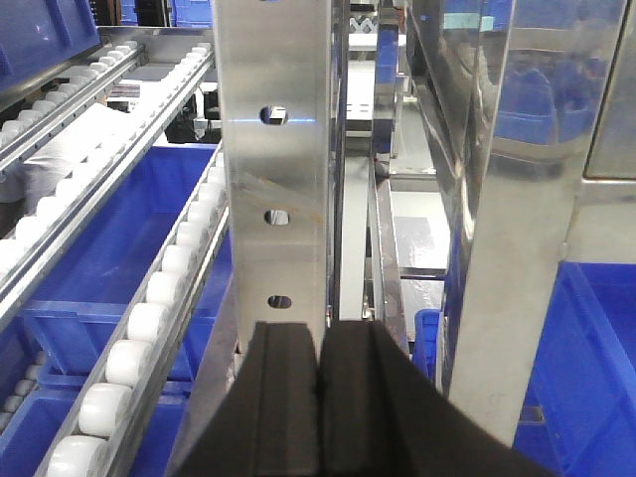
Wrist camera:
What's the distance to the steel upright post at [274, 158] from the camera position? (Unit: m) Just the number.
0.228
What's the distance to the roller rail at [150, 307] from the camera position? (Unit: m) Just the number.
0.348
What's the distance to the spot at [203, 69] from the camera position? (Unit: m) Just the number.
0.964
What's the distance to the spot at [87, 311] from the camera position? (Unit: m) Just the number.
0.689
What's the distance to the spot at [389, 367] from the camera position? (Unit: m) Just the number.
0.089
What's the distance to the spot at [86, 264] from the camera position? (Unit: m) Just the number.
0.836
